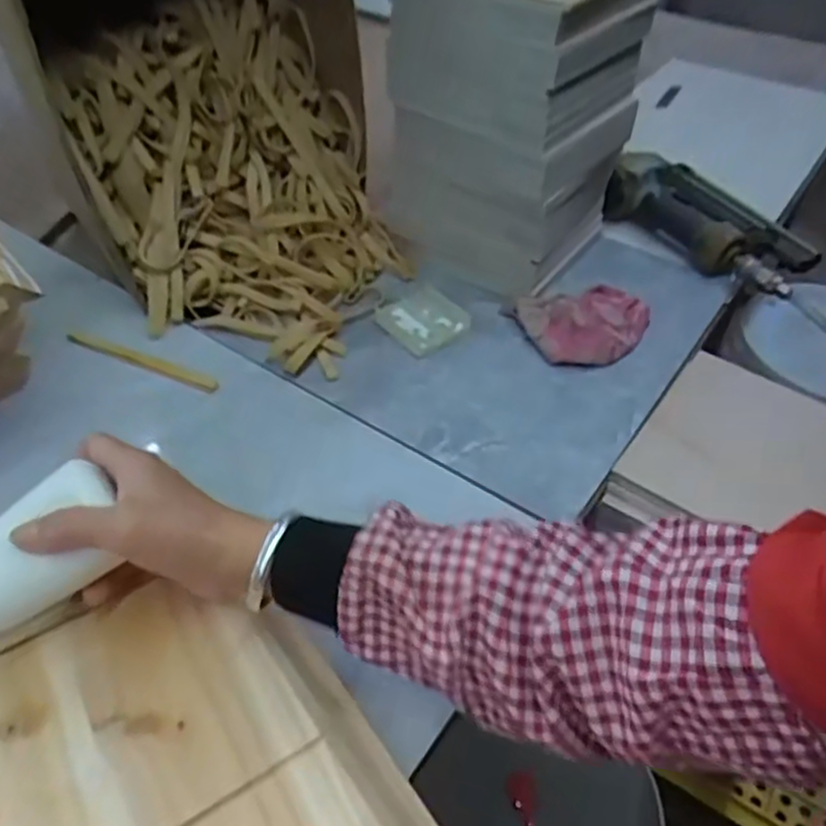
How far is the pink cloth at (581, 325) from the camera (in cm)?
69.3
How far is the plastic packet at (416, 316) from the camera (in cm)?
69.9
